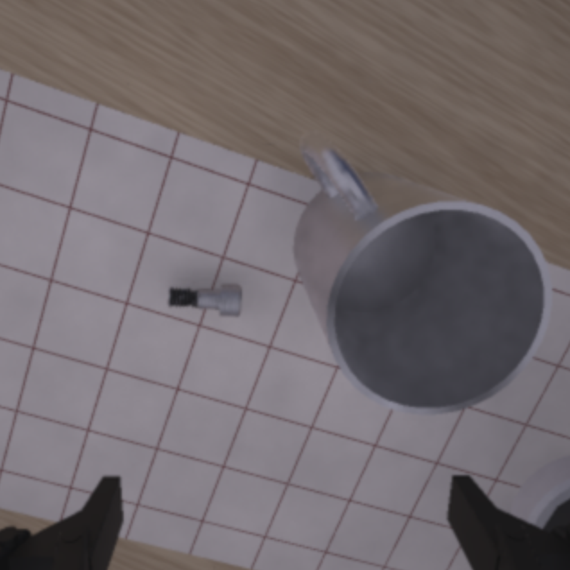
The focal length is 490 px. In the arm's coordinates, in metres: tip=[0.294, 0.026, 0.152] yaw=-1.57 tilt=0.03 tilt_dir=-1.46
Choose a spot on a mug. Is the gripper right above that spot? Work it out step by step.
Mug: at (418, 287)
Where the gripper would land: (259, 301)
Gap right in the image ≈ 0.094 m
Gap up in the image ≈ 0.010 m
Image right, in the arm's axes = (cos(yaw), sin(yaw)) = (cos(-1.57), sin(-1.57)) = (0.001, -1.000)
Image up, in the arm's axes = (-sin(yaw), cos(yaw)) = (1.000, 0.001)
Move = gap right × image right + gap up × image up = 0.094 × (0.001, -1.000) + 0.010 × (1.000, 0.001) = (0.010, -0.094) m
Target = tip + move = (0.294, 0.026) + (0.010, -0.094) = (0.304, -0.068) m
Distance to move = √(0.010² + (-0.094)²) = 0.095 m
Lined up (within 0.02 m)? 0.095 ≥ 0.02, so no
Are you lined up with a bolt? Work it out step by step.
Bolt: at (208, 298)
Where the gripper would land: (259, 301)
Gap right in the image ≈ -0.030 m
Gap up in the image ≈ 0.007 m
Image right, in the arm's axes = (cos(yaw), sin(yaw)) = (cos(-1.57), sin(-1.57)) = (0.001, -1.000)
Image up, in the arm's axes = (-sin(yaw), cos(yaw)) = (1.000, 0.001)
Move = gap right × image right + gap up × image up = -0.030 × (0.001, -1.000) + 0.007 × (1.000, 0.001) = (0.007, 0.030) m
Target = tip + move = (0.294, 0.026) + (0.007, 0.030) = (0.301, 0.056) m
Distance to move = √(0.007² + 0.030²) = 0.031 m
Lined up (within 0.02 m)? 0.031 ≥ 0.02, so no
